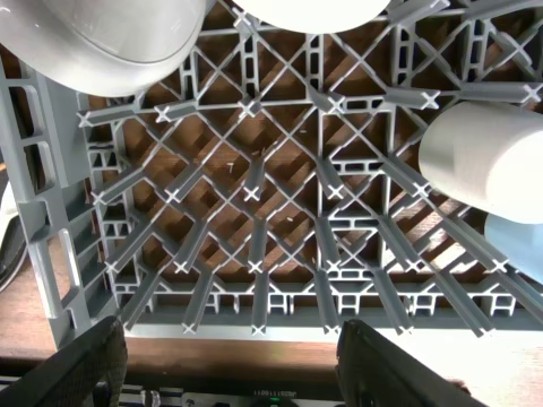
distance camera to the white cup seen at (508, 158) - 7.4 inches.
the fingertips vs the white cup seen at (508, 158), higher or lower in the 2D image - Lower.
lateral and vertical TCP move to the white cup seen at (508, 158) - Right 5.6 inches, then up 0.6 inches.
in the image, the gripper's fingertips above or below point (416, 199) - Below.
